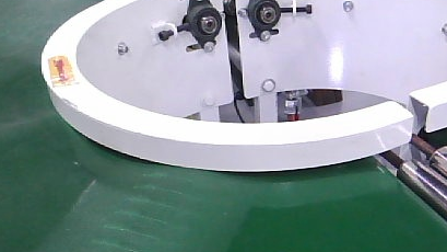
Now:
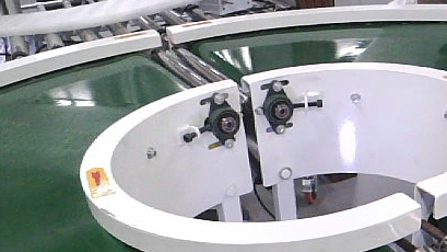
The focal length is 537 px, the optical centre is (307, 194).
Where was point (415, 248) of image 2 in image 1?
[403, 161]
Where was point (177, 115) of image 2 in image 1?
[152, 9]
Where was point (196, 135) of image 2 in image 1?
[173, 33]
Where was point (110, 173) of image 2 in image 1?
[75, 63]
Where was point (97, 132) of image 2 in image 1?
[63, 20]
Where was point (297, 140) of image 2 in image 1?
[283, 49]
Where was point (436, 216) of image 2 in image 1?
[428, 129]
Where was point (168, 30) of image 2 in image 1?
out of view
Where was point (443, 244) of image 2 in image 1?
[432, 159]
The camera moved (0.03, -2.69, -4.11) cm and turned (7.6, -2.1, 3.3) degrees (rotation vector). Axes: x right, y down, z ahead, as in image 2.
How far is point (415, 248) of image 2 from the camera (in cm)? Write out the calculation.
In image 1: (403, 161)
Lens distortion: small
Without the rotation = (403, 161) rotated by (-7.6, 2.1, -3.3) degrees = (423, 226)
Disparity in y = 226 − 248 = -22 px
Pixels from centre = 226 − 194 = 32 px
Depth = (focal length × move down − pixels from centre × move ahead) ÷ disparity = (537 × (-2.69) − 32 × (-4.11)) ÷ (-22) = (-1444.53 − (-131.52)) ÷ (-22) = -1313.01 ÷ (-22) = 59.7 cm
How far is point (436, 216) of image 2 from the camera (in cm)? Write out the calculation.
In image 1: (428, 129)
Lens distortion: small
Without the rotation = (428, 129) rotated by (-7.6, 2.1, -3.3) degrees = (446, 193)
Disparity in y = 193 − 216 = -23 px
Pixels from centre = 193 − 194 = -1 px
Depth = (focal length × move down − pixels from centre × move ahead) ÷ disparity = (537 × (-2.69) − (-1) × (-4.11)) ÷ (-23) = (-1444.53 − 4.11) ÷ (-23) = -1448.64 ÷ (-23) = 63.0 cm
